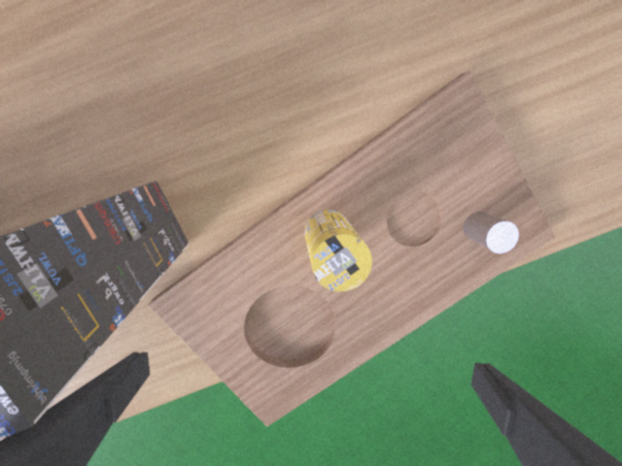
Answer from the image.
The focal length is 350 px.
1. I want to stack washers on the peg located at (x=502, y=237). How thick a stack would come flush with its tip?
About 0.9 in
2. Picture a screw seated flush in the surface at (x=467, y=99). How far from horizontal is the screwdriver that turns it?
About 90 deg
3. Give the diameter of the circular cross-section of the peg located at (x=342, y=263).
About 0.9 in
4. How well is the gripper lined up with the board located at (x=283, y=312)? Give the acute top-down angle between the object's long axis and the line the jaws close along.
About 37 deg
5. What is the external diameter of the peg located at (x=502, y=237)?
About 0.6 in
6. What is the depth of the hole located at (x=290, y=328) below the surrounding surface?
About 0.3 in
